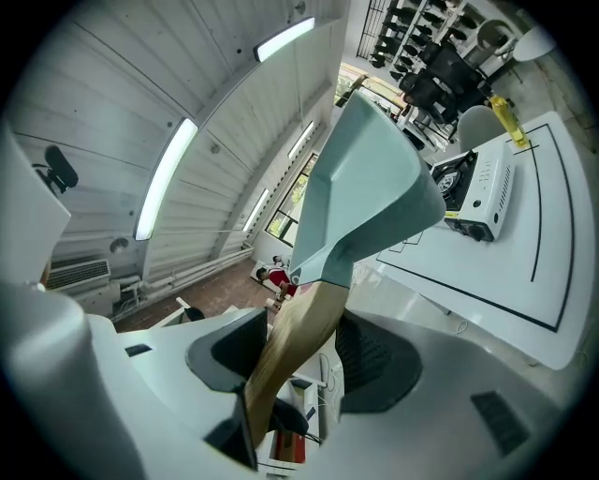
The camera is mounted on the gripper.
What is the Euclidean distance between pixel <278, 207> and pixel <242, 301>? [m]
around 2.994 m
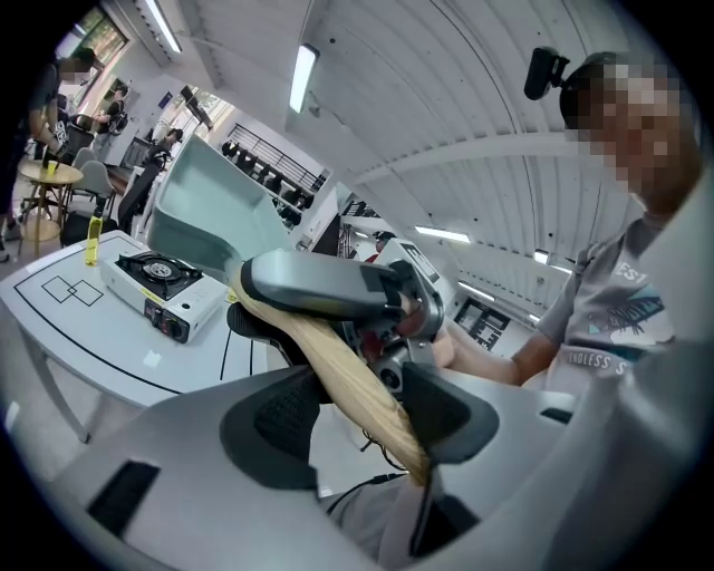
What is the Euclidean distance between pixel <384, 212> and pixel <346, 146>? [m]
around 1.895 m
